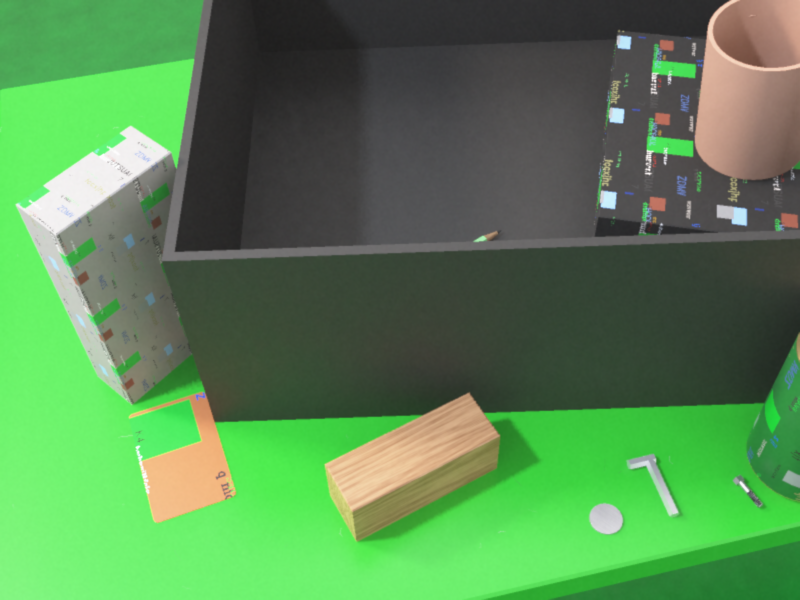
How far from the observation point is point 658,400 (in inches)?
26.27

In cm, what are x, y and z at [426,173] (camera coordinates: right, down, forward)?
(2.2, -10.4, 81.3)

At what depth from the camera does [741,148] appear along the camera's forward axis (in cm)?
70.8

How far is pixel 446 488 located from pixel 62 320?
0.315 metres

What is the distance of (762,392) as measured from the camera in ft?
2.174

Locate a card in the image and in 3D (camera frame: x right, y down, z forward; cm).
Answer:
(181,457), at (-14.5, 10.5, 65.8)

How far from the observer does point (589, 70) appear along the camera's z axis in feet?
2.912

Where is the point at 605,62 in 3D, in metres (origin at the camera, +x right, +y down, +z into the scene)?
(0.185, -0.214, 0.894)

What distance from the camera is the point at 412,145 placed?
83.4 centimetres

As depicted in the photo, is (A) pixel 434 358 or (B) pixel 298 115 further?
(B) pixel 298 115

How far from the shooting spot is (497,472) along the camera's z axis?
0.646 m

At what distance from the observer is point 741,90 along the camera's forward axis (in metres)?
0.668

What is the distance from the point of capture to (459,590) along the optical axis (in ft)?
1.963

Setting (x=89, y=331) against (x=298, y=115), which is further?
(x=298, y=115)

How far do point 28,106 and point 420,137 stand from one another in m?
0.352

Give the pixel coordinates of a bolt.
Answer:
(747, 490)

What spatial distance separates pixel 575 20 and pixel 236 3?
30.8 centimetres

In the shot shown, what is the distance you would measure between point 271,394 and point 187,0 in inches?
62.89

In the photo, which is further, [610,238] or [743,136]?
[743,136]
